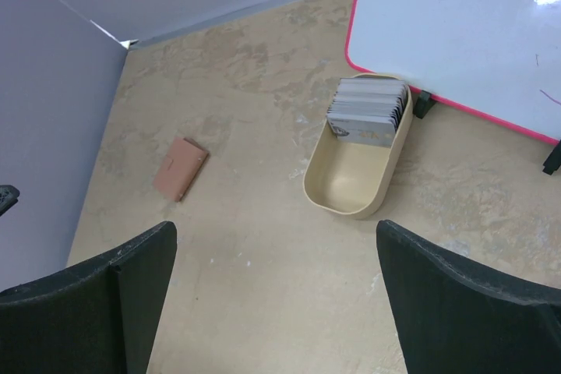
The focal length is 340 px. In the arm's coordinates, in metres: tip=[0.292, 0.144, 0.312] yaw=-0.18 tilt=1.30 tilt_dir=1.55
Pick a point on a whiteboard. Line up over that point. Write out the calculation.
Whiteboard: at (481, 54)
Going straight down, the gripper lands at: (405, 284)
Offset right in the image ≈ 0.121 m
Offset up in the image ≈ 0.224 m
Image right, in the arm's axes = (cos(yaw), sin(yaw)) = (cos(-0.18), sin(-0.18)) = (0.984, -0.179)
Image up, in the arm's axes = (-sin(yaw), cos(yaw)) = (0.179, 0.984)
Move = offset right * image right + offset up * image up = 0.121 * (0.984, -0.179) + 0.224 * (0.179, 0.984) = (0.159, 0.199) m
Goal = tip + move = (0.292, 0.144) + (0.159, 0.199) = (0.451, 0.343) m
Length of the move = sqrt(0.159^2 + 0.199^2) = 0.255 m
Lined up before moving (within 0.02 m)? 0.255 >= 0.02, so no
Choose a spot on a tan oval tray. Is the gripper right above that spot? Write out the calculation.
Tan oval tray: at (348, 183)
Going straight down, the gripper lands at: (405, 284)
Offset right in the image ≈ -0.055 m
Offset up in the image ≈ 0.136 m
Image right, in the arm's axes = (cos(yaw), sin(yaw)) = (cos(-0.18), sin(-0.18)) = (0.984, -0.179)
Image up, in the arm's axes = (-sin(yaw), cos(yaw)) = (0.179, 0.984)
Move = offset right * image right + offset up * image up = -0.055 * (0.984, -0.179) + 0.136 * (0.179, 0.984) = (-0.030, 0.144) m
Goal = tip + move = (0.292, 0.144) + (-0.030, 0.144) = (0.262, 0.288) m
Length of the move = sqrt((-0.030)^2 + 0.144^2) = 0.147 m
Lined up (within 0.02 m)? 0.147 >= 0.02, so no
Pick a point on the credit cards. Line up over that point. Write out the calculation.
Credit cards: at (367, 112)
Going straight down, the gripper lands at: (405, 284)
Offset right in the image ≈ -0.007 m
Offset up in the image ≈ 0.199 m
Image right, in the arm's axes = (cos(yaw), sin(yaw)) = (cos(-0.18), sin(-0.18)) = (0.984, -0.179)
Image up, in the arm's axes = (-sin(yaw), cos(yaw)) = (0.179, 0.984)
Move = offset right * image right + offset up * image up = -0.007 * (0.984, -0.179) + 0.199 * (0.179, 0.984) = (0.029, 0.197) m
Goal = tip + move = (0.292, 0.144) + (0.029, 0.197) = (0.321, 0.341) m
Length of the move = sqrt(0.029^2 + 0.197^2) = 0.199 m
Lined up before moving (within 0.02 m)? 0.199 >= 0.02, so no
